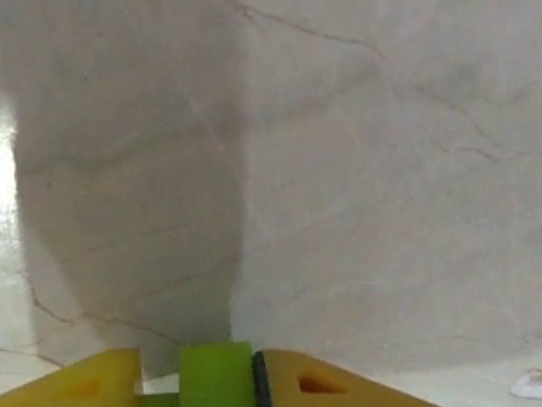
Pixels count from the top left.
What distance is there between the point at column 472, row 108 and the point at column 413, row 34 (centimeters)?
Answer:
1.2cm
What is the Euclidean distance between the point at column 230, row 52 and the point at column 261, row 60 (centimeters)?
Answer:
0.4cm
Give me the depth of the point at column 191, row 36. Give it in centimeters.
Answer:
7.6cm
How far back from the lens is the point at column 472, row 108 (centimeters)?
Answer:
8.4cm
Compute the depth of the point at column 126, row 72 in camera coordinates. Give it in centimeters.
Answer:
7.7cm
Find the depth of the point at column 413, row 34. Give it in centimeters.
Answer:
7.8cm
How far is the point at column 261, row 60 from me, looking through this camera (centimeters)?
Answer:
7.8cm
